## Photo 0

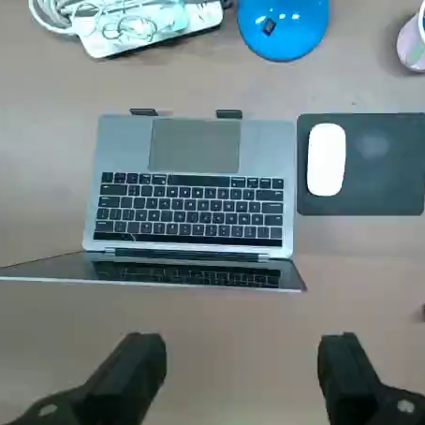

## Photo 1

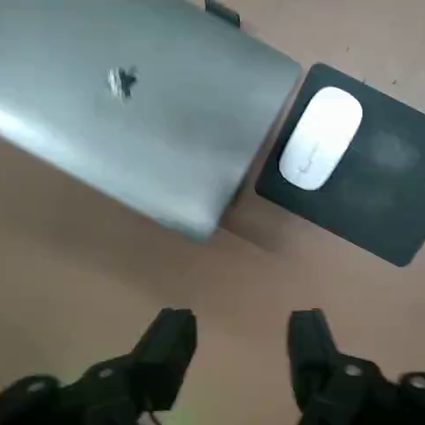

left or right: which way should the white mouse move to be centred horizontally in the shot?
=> left
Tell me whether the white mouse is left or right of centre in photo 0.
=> right
